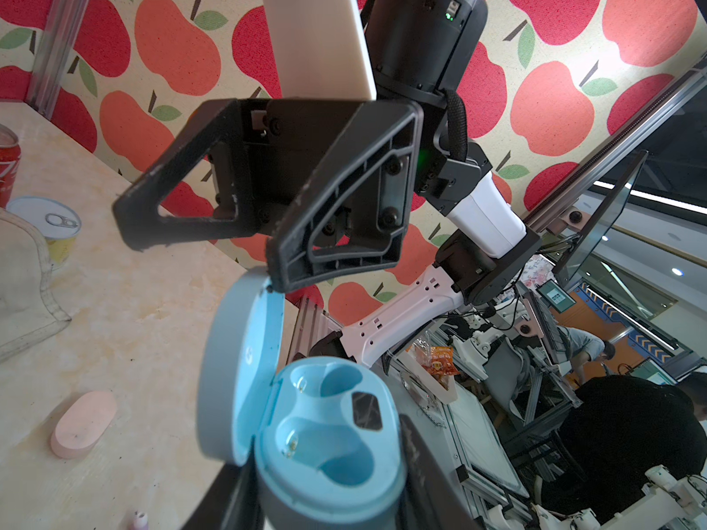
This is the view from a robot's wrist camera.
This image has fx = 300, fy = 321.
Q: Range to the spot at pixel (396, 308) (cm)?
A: About 47.2 cm
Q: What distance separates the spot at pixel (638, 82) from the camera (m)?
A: About 0.635 m
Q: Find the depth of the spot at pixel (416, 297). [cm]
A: About 46.7 cm
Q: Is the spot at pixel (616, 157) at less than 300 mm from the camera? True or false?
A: False
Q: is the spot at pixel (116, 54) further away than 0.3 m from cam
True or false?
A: True
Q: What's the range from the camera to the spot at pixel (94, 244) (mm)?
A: About 452 mm
